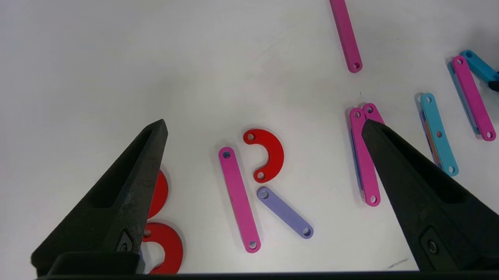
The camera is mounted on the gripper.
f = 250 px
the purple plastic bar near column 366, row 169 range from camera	32.5 centimeters
